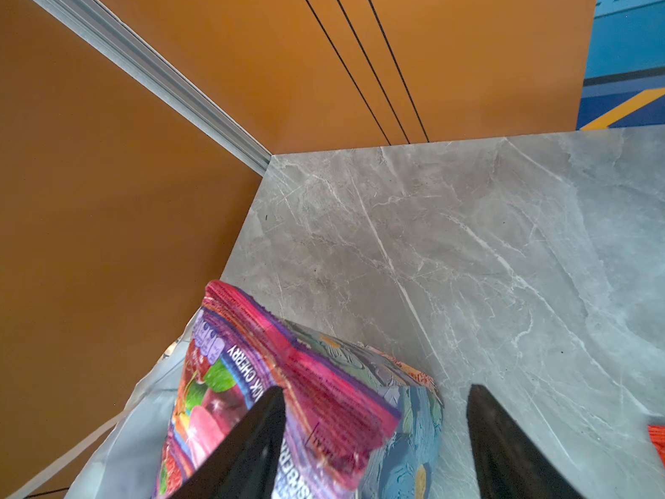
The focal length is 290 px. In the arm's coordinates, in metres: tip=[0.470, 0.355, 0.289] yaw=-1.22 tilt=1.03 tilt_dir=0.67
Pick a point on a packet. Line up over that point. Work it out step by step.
Packet: pixel (330, 401)
Going straight down, the gripper lands at: (402, 399)
Gap right in the image: about -0.028 m
Gap up in the image: about 0.000 m
Image right, in the arm's axes = (cos(yaw), sin(yaw)) = (cos(-1.22), sin(-1.22)) = (0.344, -0.939)
Image up, in the arm's axes = (-sin(yaw), cos(yaw)) = (0.939, 0.344)
Move = gap right * image right + gap up * image up = -0.028 * (0.344, -0.939) + 0.000 * (0.939, 0.344) = (-0.010, 0.026) m
Goal = tip + move = (0.470, 0.355) + (-0.010, 0.026) = (0.460, 0.381) m
Length of the move = sqrt((-0.010)^2 + 0.026^2) = 0.028 m
Lined up already (within 0.02 m)? 0.028 >= 0.02, so no
